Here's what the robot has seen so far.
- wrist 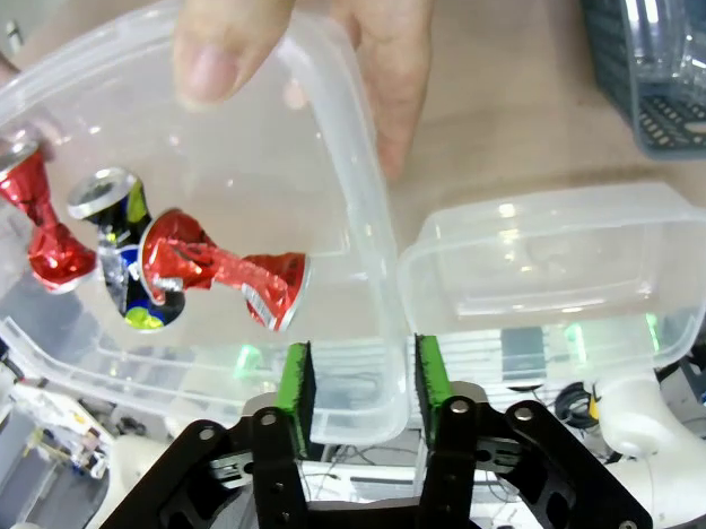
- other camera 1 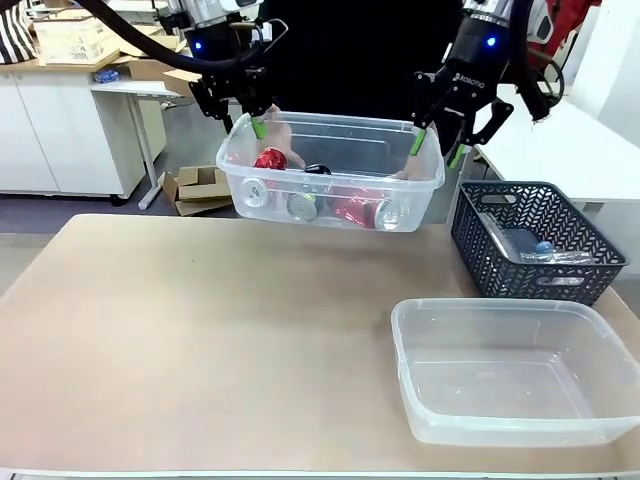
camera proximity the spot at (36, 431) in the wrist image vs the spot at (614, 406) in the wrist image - the spot at (614, 406) in the wrist image
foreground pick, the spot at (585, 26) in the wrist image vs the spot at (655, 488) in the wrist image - the spot at (585, 26) in the wrist image
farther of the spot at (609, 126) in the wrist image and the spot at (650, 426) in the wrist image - the spot at (650, 426) in the wrist image
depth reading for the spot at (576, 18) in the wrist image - 28.4cm
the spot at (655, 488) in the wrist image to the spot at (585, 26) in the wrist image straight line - 52.6cm
